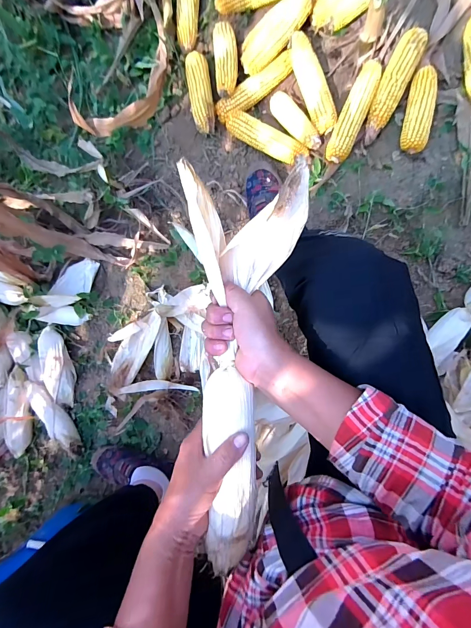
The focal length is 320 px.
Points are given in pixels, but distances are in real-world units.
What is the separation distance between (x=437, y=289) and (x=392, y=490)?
0.544m

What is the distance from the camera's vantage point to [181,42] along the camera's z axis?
0.756 metres

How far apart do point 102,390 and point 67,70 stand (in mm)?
838

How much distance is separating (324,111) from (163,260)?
487mm

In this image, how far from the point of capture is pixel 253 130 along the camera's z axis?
28.11 inches

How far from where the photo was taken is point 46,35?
83.2 centimetres

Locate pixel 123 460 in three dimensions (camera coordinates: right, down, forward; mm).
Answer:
(-267, 349, 765)

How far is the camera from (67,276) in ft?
2.762

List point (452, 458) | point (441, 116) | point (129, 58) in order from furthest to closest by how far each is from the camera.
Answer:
point (129, 58)
point (441, 116)
point (452, 458)

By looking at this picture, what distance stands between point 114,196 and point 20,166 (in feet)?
1.040

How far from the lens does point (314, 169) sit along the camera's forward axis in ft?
2.388

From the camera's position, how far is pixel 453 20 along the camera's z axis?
65.0cm

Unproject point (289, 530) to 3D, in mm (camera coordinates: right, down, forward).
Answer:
(56, 221, 328)

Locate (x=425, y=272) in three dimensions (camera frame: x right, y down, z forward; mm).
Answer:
(412, -90, 696)

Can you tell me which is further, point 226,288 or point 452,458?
point 226,288

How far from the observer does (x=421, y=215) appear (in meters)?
0.699

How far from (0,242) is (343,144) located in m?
0.776

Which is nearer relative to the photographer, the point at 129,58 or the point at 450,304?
the point at 450,304

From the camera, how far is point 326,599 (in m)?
0.207

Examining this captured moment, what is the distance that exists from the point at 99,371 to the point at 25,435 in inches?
10.49

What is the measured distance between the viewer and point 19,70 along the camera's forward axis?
0.795 m

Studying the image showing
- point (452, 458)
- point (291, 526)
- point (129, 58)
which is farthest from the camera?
point (129, 58)

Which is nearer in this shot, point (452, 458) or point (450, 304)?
point (452, 458)
